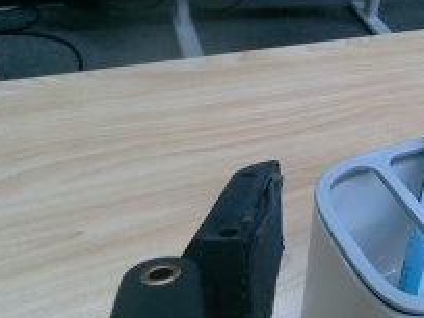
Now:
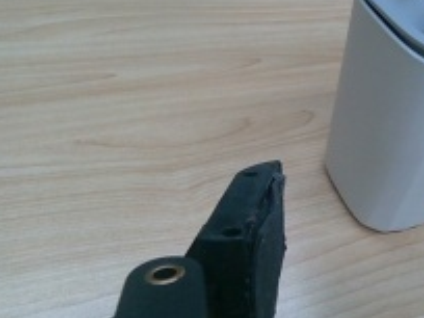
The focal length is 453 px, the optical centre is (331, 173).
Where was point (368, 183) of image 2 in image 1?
out of view
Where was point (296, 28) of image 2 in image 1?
[270, 146]
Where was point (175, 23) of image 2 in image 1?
[145, 157]
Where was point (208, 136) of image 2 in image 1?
hidden
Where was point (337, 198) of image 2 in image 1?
out of view
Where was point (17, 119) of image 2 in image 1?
out of view
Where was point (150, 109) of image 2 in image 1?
[120, 273]
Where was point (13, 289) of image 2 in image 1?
out of view
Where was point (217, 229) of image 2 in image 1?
on the gripper
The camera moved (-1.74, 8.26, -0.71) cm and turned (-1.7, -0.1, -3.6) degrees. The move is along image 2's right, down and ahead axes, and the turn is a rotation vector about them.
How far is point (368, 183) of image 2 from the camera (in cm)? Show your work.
Same point in image 1: out of view, so can't triangulate
Depth by eye ≈ 22.2 cm
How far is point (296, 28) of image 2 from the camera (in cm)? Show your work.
Same point in image 1: (270, 146)
Lens distortion: small
Without the rotation = (270, 146) rotated by (1.7, 0.1, 3.6) degrees = (273, 129)
Shift in y = 129 − 28 = 101 px
Pixels from centre = 129 − 173 = -44 px
Depth = (focal length × move down − pixels from centre × move ahead) / shift = (453 × 8.26 − (-44) × (-0.71)) / 101 = (3741.78 − 31.24) / 101 = 3710.54 / 101 = 36.7 cm
